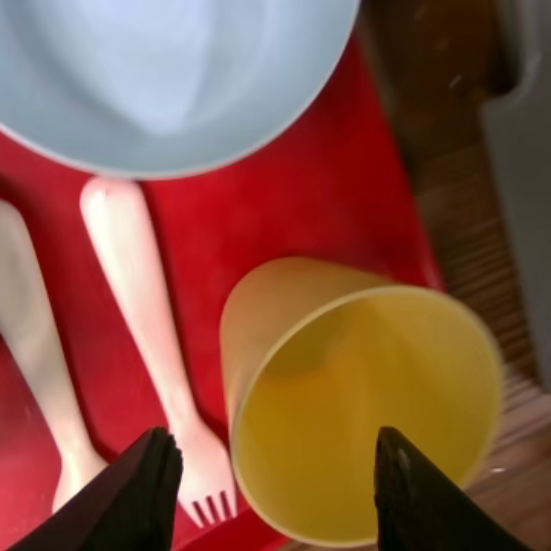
gripper lateral delta to the white fork at <112, 199> (centimetres) = 5.6 to the left
Wrist-cam up/down from the gripper's centerline toward the white fork at <112, 199> = up
fingertip advance needed to reach the white fork at <112, 199> (centimetres) = 9.3
